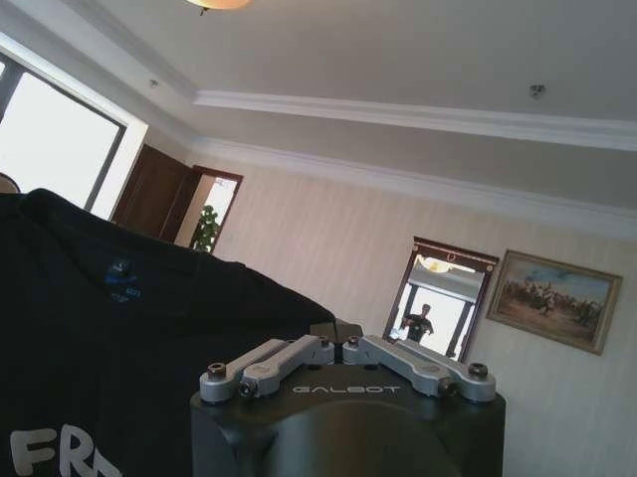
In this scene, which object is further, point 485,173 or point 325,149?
point 325,149

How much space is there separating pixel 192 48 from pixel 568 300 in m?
3.590

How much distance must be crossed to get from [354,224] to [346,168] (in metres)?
0.645

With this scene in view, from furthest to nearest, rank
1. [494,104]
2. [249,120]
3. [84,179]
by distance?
[84,179] > [249,120] > [494,104]

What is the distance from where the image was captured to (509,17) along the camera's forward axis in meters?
1.781

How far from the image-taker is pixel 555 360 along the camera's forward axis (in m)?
2.887

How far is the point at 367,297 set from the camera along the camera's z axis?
370.3cm

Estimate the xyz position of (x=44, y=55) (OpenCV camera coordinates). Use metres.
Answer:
(-2.467, -1.713, 3.552)

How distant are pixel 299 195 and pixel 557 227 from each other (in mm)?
2507

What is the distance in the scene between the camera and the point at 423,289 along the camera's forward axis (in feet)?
11.279

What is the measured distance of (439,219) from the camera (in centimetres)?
358.3

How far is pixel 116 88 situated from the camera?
13.608ft

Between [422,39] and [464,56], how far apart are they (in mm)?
249

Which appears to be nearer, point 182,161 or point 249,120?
point 249,120

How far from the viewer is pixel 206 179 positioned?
5233mm

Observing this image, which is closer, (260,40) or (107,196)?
(260,40)

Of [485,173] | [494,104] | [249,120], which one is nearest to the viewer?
[494,104]

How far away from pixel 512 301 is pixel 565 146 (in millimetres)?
1298

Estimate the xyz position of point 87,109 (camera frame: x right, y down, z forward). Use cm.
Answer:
(-274.0, -159.7, 469.4)

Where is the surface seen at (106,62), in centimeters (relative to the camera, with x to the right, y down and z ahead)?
(-202.3, -176.3, 379.9)

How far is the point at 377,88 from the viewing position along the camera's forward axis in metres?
2.780

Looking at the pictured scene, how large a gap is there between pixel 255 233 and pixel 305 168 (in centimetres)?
93.6

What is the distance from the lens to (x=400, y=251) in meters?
3.669
